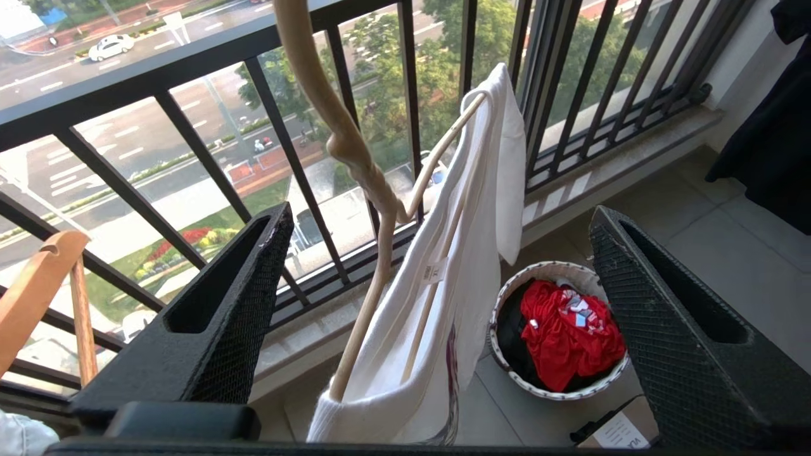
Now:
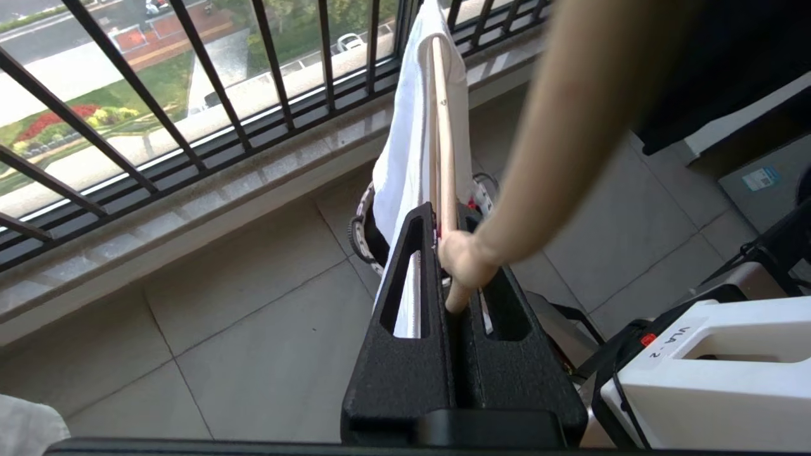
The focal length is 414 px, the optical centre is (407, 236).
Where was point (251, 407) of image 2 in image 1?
out of view
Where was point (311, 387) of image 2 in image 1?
out of view
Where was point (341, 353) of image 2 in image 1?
out of view
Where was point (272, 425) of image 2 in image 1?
out of view
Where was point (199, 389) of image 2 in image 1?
out of view
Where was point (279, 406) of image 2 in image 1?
out of view
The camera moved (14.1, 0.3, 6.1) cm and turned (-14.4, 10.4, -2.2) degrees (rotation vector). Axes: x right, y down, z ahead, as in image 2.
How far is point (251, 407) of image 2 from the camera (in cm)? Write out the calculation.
In image 1: out of view, so can't triangulate
Depth ≈ 106.5 cm
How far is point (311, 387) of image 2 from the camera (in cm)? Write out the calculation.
In image 1: out of view, so can't triangulate
Depth ≈ 110.5 cm
